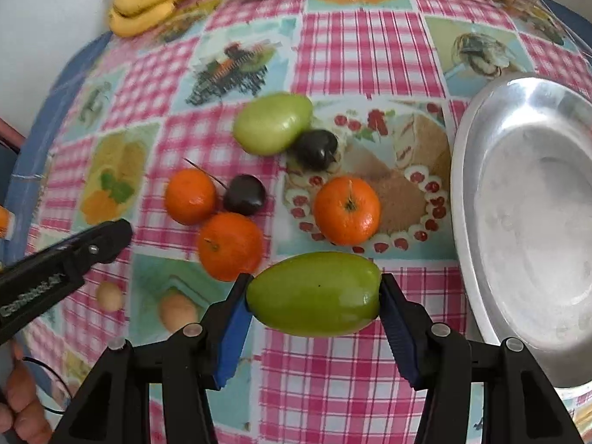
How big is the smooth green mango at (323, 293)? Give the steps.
Real span ≈ 5.3 cm
Edge pixels: (246, 292), (378, 295)
Apparent span = √((378 - 246)² + (295 - 292)²) = 132 px
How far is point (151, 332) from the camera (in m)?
0.160
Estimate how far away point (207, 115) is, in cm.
20.8
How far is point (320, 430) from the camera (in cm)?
12.4
